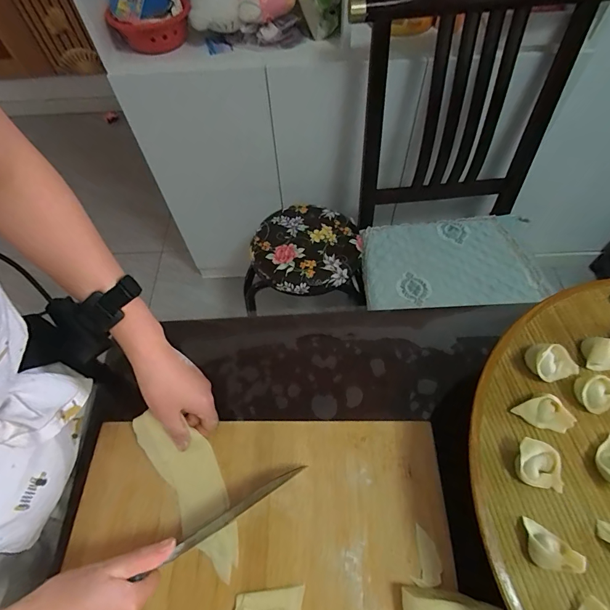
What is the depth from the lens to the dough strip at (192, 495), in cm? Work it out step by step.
Opposite edges: (146, 411), (228, 582)
Real size across the line of sight ≈ 21.4 cm
Size in the image = √((228 − 146)² + (582 − 411)²) = 190 px
Focal length ≈ 380 px
Depth = focal length × real size / size in the image = 380 × 21.4 / 190 = 42.8 cm
